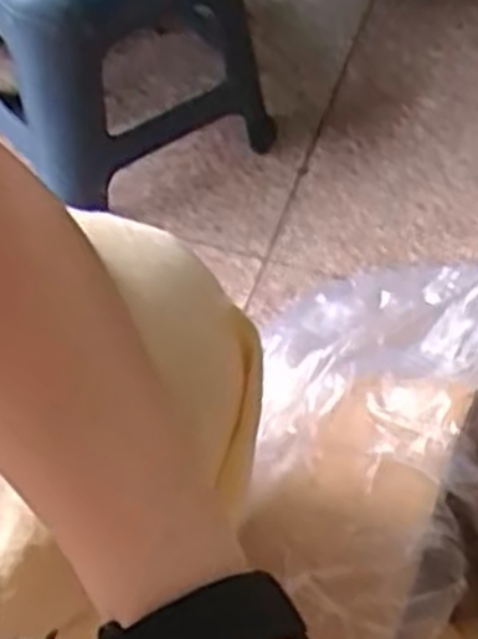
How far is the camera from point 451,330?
63.0 centimetres

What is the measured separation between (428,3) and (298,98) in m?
0.24

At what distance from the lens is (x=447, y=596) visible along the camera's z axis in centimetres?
49.5

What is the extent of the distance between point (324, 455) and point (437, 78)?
82.6 centimetres

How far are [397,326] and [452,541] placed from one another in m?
0.16

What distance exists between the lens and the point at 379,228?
106.5 cm

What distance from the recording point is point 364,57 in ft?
4.03

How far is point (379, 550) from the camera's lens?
1.629 ft

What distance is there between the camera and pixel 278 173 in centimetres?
111.0

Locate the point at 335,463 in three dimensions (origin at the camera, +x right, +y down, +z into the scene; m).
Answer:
(0.052, 0.077, 0.524)

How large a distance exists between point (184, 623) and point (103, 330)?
3.94 inches

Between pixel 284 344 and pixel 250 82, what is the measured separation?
558 millimetres

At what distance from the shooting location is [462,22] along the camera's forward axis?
1272 mm

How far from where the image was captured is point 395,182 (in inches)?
43.72

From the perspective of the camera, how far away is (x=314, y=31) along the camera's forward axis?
51.60 inches

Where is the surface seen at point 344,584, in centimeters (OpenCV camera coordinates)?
(5.2, 13.0, 48.0)

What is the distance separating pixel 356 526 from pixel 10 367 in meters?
0.25

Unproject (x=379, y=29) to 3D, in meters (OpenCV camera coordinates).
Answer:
(0.180, -0.370, 1.269)
